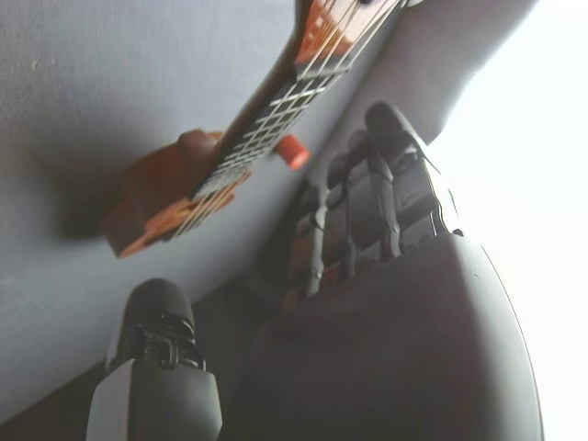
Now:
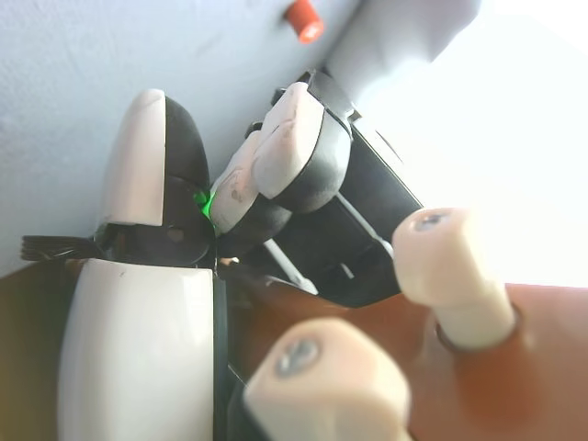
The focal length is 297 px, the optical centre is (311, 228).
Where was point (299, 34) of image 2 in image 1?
[289, 163]
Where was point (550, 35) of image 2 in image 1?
[500, 139]
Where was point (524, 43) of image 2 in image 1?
[480, 147]
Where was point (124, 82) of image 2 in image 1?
hidden
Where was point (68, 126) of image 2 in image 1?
[70, 276]
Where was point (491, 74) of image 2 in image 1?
[457, 173]
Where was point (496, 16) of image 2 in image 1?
[452, 130]
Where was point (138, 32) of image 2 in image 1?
hidden
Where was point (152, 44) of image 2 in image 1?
hidden
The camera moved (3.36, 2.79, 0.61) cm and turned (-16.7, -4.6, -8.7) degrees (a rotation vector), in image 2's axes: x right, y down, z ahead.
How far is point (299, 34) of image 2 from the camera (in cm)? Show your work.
Match in image 1: (289, 163)
Lens distortion: small
Corrected for the turn = (289, 163) rotated by (16.7, 4.6, 8.7) degrees = (330, 62)
Parallax in x = 330 − 299 = 31 px
Pixels from centre = 330 − 311 = 19 px
Depth = (focal length × move right − pixels from centre × move ahead) / parallax = (297 × 3.36 − 19 × 0.61) / 31 = (997.92 − 11.59) / 31 = 986.33 / 31 = 31.8 cm
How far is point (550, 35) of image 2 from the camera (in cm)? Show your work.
Match in image 1: (500, 139)
Lens distortion: too large to triangulate
Estimated depth ≈ 27.7 cm
